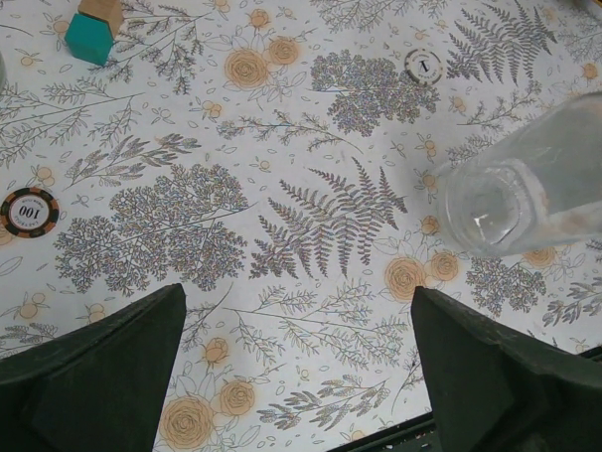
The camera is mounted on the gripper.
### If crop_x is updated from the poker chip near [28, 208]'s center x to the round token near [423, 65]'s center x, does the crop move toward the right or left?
right

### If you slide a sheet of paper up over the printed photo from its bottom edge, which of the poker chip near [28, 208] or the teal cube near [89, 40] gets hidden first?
the poker chip

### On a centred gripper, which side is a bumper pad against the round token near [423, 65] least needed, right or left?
left

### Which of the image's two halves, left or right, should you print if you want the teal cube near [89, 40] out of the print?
right

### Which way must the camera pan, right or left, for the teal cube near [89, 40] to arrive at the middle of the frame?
left

